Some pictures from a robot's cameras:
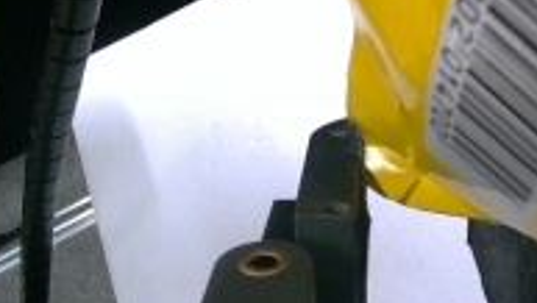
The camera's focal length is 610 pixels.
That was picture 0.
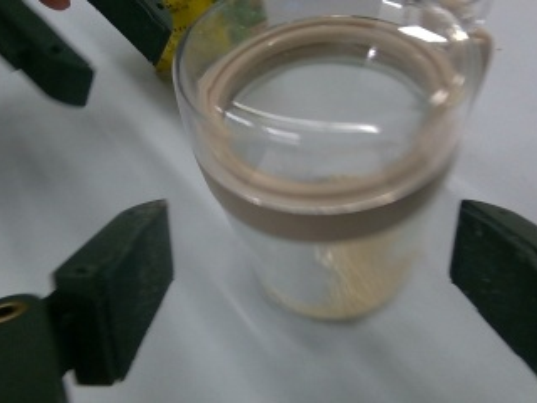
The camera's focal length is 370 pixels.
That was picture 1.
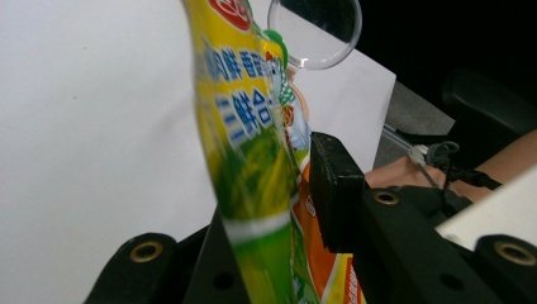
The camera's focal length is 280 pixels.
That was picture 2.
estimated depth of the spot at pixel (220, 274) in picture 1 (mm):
179
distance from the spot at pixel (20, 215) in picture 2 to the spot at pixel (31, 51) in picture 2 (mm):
184
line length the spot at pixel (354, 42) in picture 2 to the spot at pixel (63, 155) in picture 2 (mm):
284
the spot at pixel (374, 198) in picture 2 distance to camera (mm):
74
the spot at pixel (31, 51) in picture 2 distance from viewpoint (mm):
296
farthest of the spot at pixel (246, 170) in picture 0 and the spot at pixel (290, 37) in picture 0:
spot at pixel (290, 37) in picture 0
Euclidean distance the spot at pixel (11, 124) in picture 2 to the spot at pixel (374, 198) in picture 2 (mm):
327
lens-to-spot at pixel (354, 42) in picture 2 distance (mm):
230
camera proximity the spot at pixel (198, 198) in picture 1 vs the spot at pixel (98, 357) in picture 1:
spot at pixel (98, 357) in picture 1
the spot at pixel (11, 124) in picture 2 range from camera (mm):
256
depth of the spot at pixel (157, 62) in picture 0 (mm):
390
